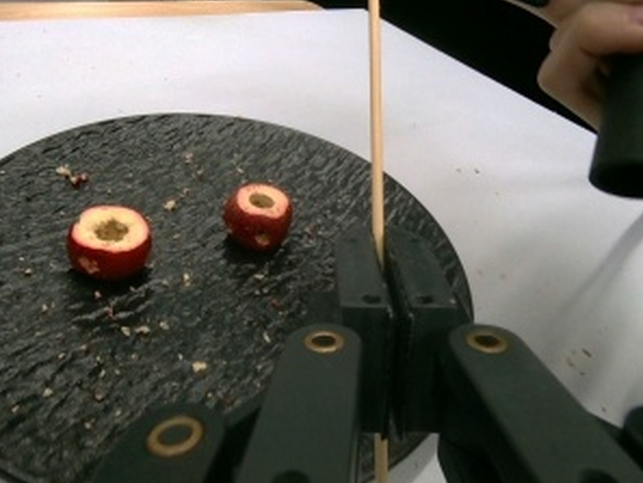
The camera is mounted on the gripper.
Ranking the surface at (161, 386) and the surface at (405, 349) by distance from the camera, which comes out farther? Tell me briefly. The surface at (161, 386) is further away.
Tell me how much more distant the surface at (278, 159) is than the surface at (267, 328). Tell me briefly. Roughly 77 millimeters farther from the camera.
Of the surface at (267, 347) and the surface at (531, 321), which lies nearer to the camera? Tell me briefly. The surface at (267, 347), it seems.
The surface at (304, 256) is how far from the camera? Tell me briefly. The camera is 216 millimeters from the surface at (304, 256).
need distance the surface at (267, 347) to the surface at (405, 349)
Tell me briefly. approx 106 millimeters
